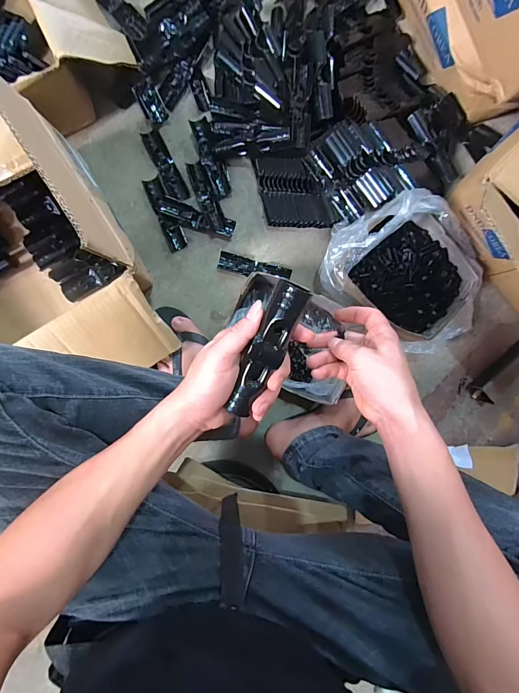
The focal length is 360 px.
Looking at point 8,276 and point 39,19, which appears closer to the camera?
point 39,19

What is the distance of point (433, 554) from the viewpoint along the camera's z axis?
1.031 feet

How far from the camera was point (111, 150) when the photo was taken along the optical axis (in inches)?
24.71

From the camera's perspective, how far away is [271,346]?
316mm

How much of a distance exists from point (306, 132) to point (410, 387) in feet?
1.478

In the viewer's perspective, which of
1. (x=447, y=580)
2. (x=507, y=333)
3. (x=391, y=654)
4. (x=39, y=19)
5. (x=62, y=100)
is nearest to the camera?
(x=447, y=580)

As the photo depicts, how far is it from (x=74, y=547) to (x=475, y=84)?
809 millimetres

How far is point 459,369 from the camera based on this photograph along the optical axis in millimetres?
665

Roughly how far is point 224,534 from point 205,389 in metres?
0.200

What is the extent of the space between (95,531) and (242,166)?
581mm

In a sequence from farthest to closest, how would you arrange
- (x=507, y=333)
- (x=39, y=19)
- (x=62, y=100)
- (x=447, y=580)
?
(x=507, y=333), (x=62, y=100), (x=39, y=19), (x=447, y=580)

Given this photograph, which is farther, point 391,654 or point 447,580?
point 391,654

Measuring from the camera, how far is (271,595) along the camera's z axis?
37.6 centimetres

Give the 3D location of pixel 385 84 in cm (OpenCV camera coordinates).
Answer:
(21.7, -45.2, 61.9)

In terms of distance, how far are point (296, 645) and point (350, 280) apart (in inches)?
17.76

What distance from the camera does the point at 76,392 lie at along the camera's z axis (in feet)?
1.172

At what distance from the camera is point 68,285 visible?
0.603 meters

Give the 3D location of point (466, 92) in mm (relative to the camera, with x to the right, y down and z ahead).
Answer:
(344, -421, 596)

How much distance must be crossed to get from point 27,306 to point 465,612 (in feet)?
2.376

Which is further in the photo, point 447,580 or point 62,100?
point 62,100

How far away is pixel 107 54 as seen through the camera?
53.5 centimetres

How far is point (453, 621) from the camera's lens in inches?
11.67

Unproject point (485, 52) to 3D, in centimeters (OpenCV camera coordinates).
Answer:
(32.8, -42.5, 52.1)
